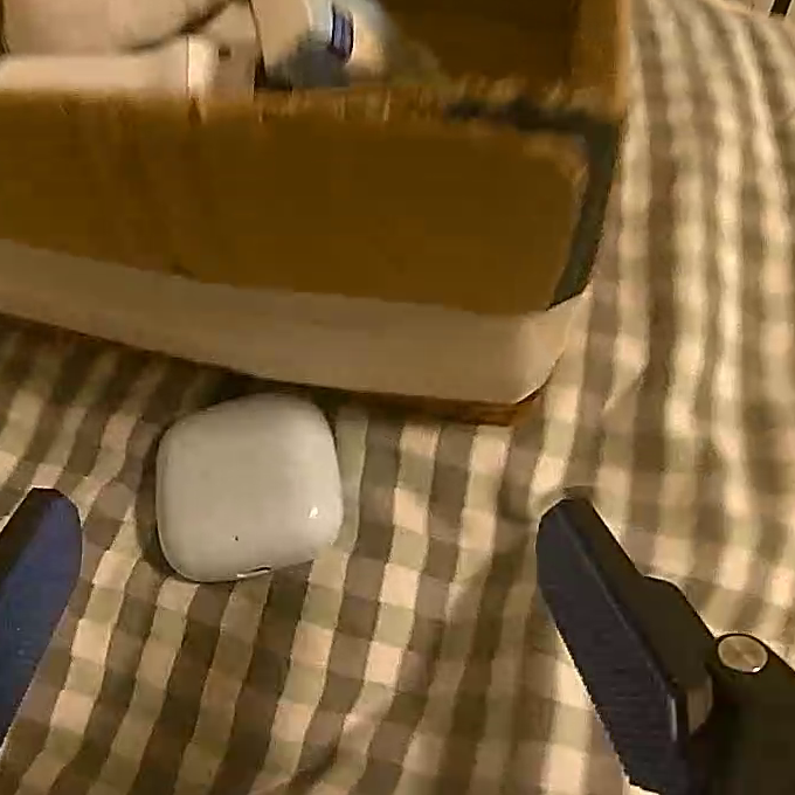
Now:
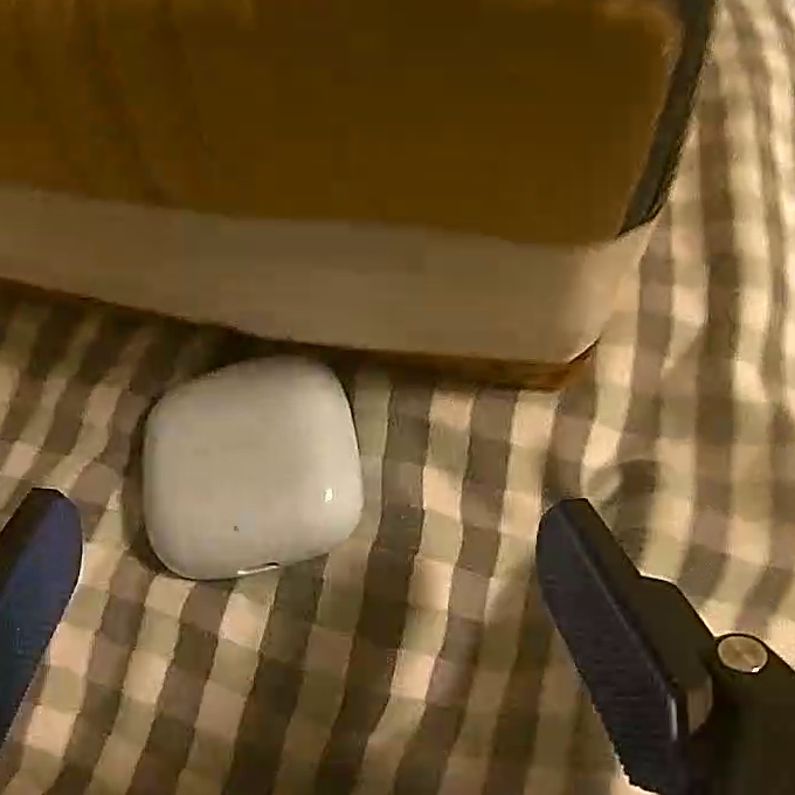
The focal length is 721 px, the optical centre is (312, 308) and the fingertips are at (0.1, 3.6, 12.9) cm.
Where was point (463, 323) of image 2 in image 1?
[426, 371]
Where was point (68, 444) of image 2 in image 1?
[88, 465]
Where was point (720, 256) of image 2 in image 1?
[661, 308]
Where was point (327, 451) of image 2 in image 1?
[313, 473]
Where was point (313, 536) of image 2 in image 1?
[300, 545]
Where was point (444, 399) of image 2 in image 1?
[414, 431]
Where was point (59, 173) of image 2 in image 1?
[84, 241]
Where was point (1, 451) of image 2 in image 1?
[27, 471]
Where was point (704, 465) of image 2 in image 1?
[637, 491]
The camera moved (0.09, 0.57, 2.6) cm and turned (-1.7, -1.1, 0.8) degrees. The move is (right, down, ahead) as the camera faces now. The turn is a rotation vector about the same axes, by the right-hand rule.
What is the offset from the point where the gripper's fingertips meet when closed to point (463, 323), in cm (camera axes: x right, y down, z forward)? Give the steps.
In image 1: (426, 371)
Lens distortion: small
Without the rotation = (426, 371) rotated by (1.7, 1.1, -0.8) degrees = (441, 348)
Disparity in y = 348 − 323 = 25 px
Pixels from centre = 348 − 308 = 40 px
Depth = (focal length × move down − pixels from centre × move ahead) ÷ disparity = (721 × 0.57 − 40 × 2.6) ÷ 25 = (410.97 − 104) ÷ 25 = 306.97 ÷ 25 = 12.3 cm
Right of the camera = (x − centre x) × depth ÷ focal length = (463 − 312) × 12.3 ÷ 721 = 2.6 cm
Down from the camera = (y − centre y) × depth ÷ focal length = (323 − 308) × 12.3 ÷ 721 = 0.3 cm
Offset = (right, down, depth) − fingertips = (2.6, 0.3, 12.3) − (0.1, 3.6, 12.9) = (2.5, -3.3, -0.6) cm
Would closing now pinch that exact spot? no
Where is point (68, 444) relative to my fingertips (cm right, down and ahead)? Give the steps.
In image 1: (88, 465)
Lens distortion: small
Without the rotation = (88, 465) rotated by (1.7, 1.1, -0.8) degrees = (106, 445)
Disparity in x = 106 − 68 = 38 px
Pixels from centre = 106 − 312 = -206 px
Depth = (focal length × move right − pixels from centre × move ahead) ÷ disparity = (721 × 0.09 − (-206) × 2.6) ÷ 38 = (64.89 − (-535.6)) ÷ 38 = 600.49 ÷ 38 = 15.8 cm
Right of the camera ≈ -5.6 cm
Down from the camera ≈ 3.2 cm
Offset = (right, down, depth) − fingertips = (-5.6, 3.2, 15.8) − (0.1, 3.6, 12.9) = (-5.7, -0.4, 2.9) cm
Would closing now pinch that exact spot? no
